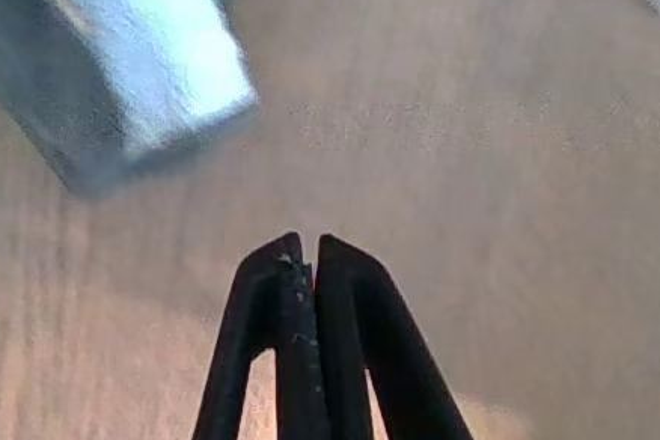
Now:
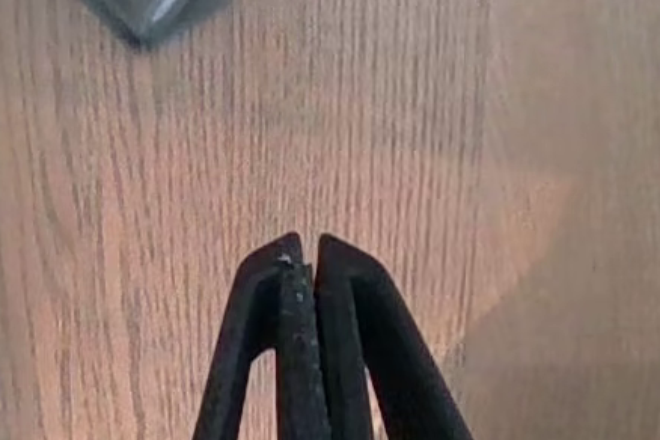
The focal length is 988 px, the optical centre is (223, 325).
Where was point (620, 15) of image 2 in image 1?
[644, 250]
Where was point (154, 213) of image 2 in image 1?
[66, 362]
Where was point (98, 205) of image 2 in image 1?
[0, 344]
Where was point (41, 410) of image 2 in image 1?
out of view
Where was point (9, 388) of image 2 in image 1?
out of view
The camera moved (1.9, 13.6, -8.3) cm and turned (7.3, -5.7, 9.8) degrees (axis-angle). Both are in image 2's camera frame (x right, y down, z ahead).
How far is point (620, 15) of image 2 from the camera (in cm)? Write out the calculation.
In image 1: (644, 250)
Lens distortion: small
Corrected for the turn = (644, 250) rotated by (-7.3, 5.7, -9.8) degrees = (753, 293)
Parallax in y = 293 - 15 = 278 px
Pixels from centre = 293 - 325 = -32 px
Depth = (focal length × move down - pixels from centre × move ahead) / parallax = (988 × 13.6 - (-32) × (-8.3)) / 278 = (13436.8 - 265.6) / 278 = 13171.2 / 278 = 47.4 cm
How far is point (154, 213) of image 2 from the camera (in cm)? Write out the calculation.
In image 1: (66, 362)
Lens distortion: small
Corrected for the turn = (66, 362) rotated by (-7.3, 5.7, -9.8) degrees = (183, 506)
Parallax in y = 506 - 213 = 293 px
Pixels from centre = 506 - 325 = 181 px
Depth = (focal length × move down - pixels from centre × move ahead) / parallax = (988 × 13.6 - 181 × (-8.3)) / 293 = (13436.8 - (-1502.3)) / 293 = 14939.1 / 293 = 51.0 cm
